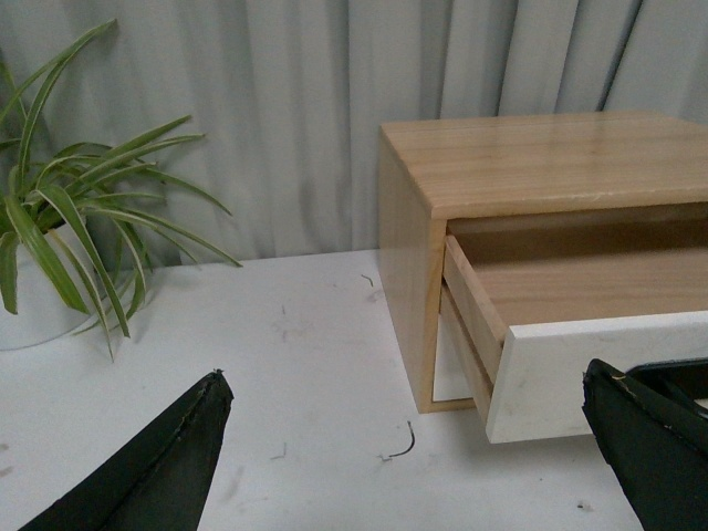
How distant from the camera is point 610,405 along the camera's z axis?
0.298 feet

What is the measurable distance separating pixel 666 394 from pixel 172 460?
0.231 m

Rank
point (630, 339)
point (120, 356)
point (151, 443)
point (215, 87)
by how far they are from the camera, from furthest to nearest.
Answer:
point (215, 87) > point (120, 356) > point (630, 339) > point (151, 443)

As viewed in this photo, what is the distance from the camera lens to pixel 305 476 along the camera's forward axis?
355 millimetres

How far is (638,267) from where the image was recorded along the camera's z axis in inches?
15.19

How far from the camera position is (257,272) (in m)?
0.641

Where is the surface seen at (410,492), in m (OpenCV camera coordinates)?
(0.044, 0.171, 0.340)

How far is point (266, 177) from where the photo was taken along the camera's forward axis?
0.603 meters

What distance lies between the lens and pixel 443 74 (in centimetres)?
54.1

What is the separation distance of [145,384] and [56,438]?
0.085m

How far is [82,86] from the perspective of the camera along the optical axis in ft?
1.689

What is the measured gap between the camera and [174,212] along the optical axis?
609 millimetres

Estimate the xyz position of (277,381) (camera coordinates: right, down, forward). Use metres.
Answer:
(-0.078, 0.111, 0.450)

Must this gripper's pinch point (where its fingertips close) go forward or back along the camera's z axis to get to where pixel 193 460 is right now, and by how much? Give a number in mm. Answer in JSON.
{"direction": "back", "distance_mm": 19}

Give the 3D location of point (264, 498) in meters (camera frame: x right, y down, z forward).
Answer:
(-0.069, 0.175, 0.339)

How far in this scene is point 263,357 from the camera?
481mm

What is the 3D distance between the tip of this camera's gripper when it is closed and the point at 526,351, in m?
0.126

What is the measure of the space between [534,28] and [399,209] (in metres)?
0.300

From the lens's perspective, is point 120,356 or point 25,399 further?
point 120,356

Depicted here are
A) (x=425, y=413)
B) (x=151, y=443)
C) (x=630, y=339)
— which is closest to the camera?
(x=151, y=443)

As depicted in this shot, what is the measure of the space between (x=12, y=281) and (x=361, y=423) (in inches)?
13.81

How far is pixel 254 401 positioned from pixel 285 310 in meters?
0.151

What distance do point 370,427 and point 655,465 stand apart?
0.334 meters

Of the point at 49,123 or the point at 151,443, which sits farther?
the point at 49,123

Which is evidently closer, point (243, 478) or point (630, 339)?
point (630, 339)

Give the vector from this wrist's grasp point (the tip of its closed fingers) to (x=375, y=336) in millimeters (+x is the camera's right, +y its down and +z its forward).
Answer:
(16, 53, 405)

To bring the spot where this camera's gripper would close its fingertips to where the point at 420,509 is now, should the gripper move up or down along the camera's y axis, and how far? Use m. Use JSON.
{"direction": "down", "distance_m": 0.156}
